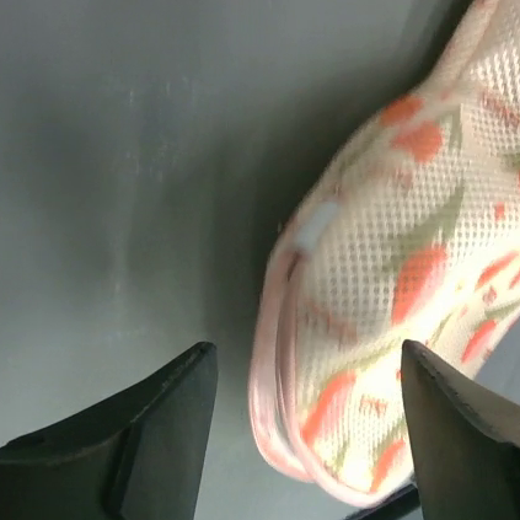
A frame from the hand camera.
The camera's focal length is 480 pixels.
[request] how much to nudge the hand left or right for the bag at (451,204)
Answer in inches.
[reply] Right 2 in.
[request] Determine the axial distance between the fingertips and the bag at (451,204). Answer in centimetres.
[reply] 5 cm.
